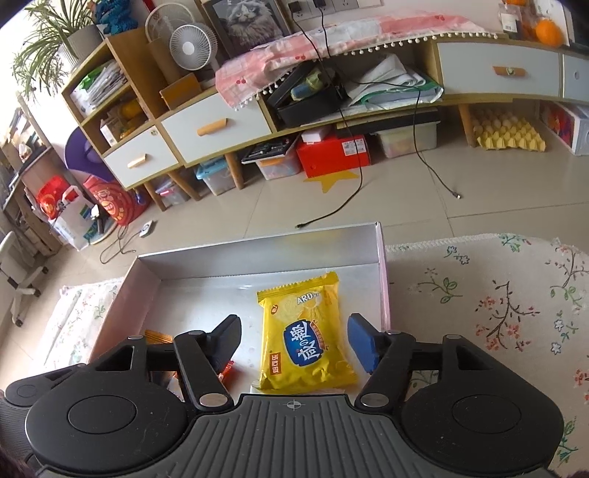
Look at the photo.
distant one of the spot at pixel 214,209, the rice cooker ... Not in frame
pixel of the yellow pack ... 306,338
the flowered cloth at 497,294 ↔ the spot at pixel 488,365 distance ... 13.4 cm
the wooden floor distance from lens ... No wooden floor in this image
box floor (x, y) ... 206,294
